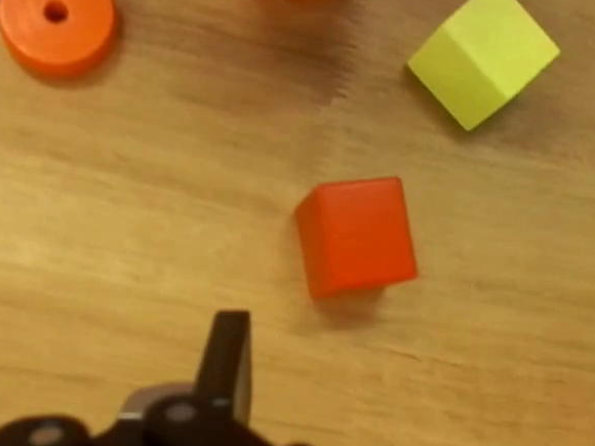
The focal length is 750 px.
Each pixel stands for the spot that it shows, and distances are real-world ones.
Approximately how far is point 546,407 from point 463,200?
8.0cm

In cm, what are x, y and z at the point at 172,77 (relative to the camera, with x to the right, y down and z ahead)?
(-4.3, -5.0, 26.0)

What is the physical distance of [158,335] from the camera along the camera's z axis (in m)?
0.244

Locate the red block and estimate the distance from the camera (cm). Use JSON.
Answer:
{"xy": [366, 234], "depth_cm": 22.8}

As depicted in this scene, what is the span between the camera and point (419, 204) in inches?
10.61

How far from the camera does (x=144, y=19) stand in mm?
262

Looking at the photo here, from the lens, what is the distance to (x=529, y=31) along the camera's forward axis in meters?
0.257

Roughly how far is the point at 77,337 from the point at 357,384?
0.306ft

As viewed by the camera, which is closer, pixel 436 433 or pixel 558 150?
pixel 436 433

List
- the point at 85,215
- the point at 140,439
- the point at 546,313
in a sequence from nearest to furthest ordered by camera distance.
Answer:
the point at 140,439 → the point at 85,215 → the point at 546,313

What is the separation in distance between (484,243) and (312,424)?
0.295 ft

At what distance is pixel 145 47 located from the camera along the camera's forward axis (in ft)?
0.853

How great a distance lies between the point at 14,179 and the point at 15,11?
0.175ft

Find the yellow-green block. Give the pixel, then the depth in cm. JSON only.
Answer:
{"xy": [485, 54], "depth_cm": 25.2}

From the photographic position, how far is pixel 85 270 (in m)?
0.244

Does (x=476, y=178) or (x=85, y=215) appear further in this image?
(x=476, y=178)

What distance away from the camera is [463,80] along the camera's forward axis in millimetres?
260

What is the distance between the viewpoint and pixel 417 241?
0.875 ft

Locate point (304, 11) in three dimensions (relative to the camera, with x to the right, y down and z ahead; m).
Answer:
(0.002, -0.076, 0.274)
